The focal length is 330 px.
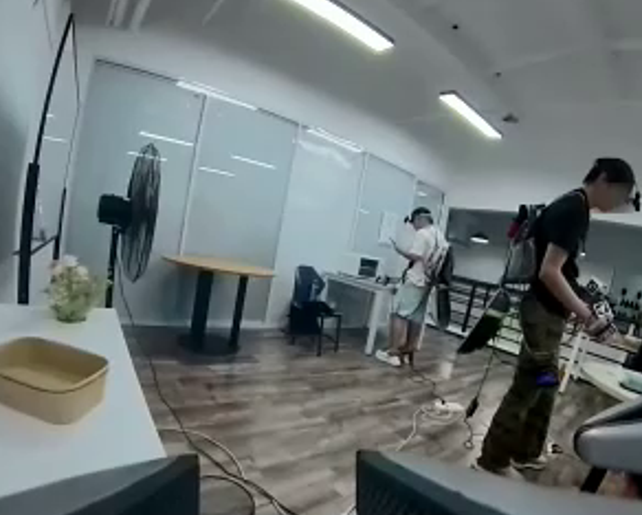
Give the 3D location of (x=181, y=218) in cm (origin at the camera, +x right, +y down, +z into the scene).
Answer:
(-134.2, -39.3, 303.3)

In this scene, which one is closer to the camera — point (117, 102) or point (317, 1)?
point (317, 1)

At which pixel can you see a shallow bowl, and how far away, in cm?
(42,377), 35.7 cm

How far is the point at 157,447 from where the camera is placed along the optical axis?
0.31 metres

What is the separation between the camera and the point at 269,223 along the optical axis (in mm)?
3649

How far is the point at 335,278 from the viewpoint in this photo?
3992mm

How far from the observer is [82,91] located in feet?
7.57

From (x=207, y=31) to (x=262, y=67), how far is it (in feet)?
2.25

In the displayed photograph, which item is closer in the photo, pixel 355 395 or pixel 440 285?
pixel 355 395

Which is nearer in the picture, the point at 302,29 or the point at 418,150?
the point at 302,29

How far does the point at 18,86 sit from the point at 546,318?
9.109ft

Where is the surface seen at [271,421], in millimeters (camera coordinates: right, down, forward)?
(-271, 939, 1735)

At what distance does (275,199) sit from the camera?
12.024ft

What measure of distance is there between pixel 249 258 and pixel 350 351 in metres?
1.50

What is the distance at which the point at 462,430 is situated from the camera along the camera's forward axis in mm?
2048

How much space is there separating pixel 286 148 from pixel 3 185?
281.3 cm

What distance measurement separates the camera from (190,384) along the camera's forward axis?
1959 millimetres

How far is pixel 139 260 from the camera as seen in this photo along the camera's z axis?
5.467 ft
